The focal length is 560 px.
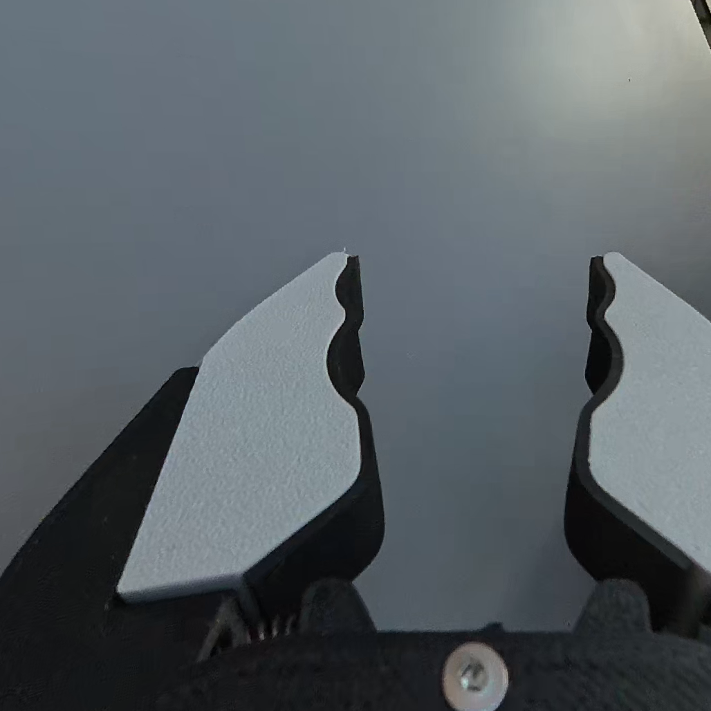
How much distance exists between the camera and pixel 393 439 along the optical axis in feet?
0.667

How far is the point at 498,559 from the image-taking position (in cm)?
21.1

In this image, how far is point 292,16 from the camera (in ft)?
0.692

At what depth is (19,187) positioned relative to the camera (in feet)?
0.576

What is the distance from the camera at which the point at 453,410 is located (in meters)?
0.213

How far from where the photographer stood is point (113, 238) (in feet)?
0.596

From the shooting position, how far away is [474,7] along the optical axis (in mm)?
244

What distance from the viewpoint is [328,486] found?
0.251 feet

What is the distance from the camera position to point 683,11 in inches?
12.19

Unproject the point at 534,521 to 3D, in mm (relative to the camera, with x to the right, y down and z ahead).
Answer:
(74, 65, 218)
